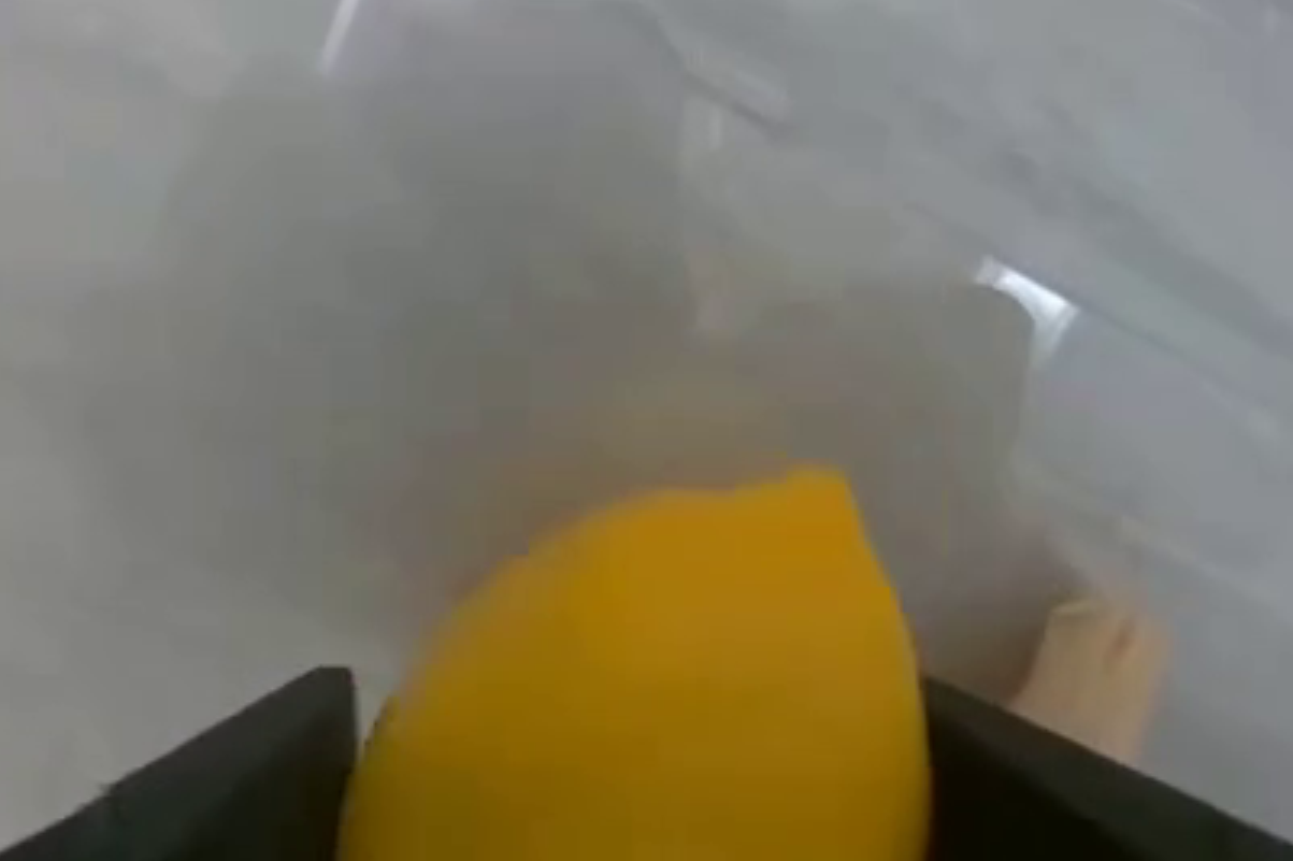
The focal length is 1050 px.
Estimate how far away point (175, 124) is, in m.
0.107
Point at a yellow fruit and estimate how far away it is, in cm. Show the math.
Position in the image: (640, 811)
Edge pixels: (353, 786), (927, 786)
Size in the image = 927 − 353 = 574 px
Real size ≈ 5.1 cm
Distance from the camera = focal length × real size ÷ size in the image = 1050 × 5.1 ÷ 574 = 9.3 cm
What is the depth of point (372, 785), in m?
0.092
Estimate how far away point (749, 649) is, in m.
0.087
